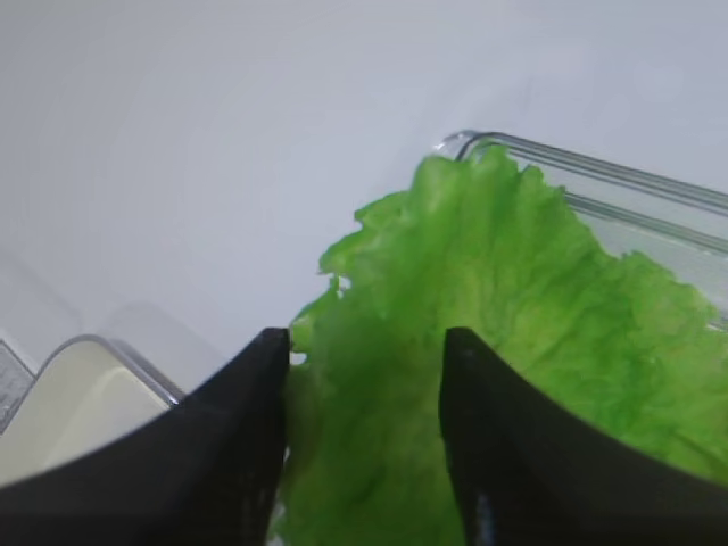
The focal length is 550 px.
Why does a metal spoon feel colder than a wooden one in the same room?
Metal conducts heat away from your hand faster than wood does.
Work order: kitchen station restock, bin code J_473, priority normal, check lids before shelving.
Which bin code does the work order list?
J_473
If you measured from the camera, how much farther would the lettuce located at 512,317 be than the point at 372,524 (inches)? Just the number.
0.8
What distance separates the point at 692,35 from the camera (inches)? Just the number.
8.6
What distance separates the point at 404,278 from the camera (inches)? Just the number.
4.9
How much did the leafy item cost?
Can't tell from the photo.
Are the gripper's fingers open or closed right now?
The gripper looks open, with a gap between its two dark fingers.
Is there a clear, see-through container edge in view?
Yes, a clear rim can be seen.
